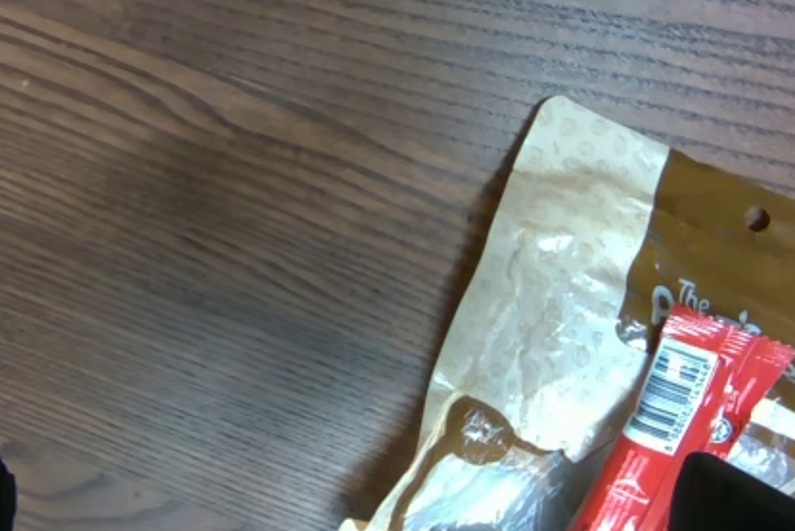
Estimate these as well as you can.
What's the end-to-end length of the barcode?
~3.2 cm
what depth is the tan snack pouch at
~19.3 cm
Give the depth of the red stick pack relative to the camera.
~17.5 cm
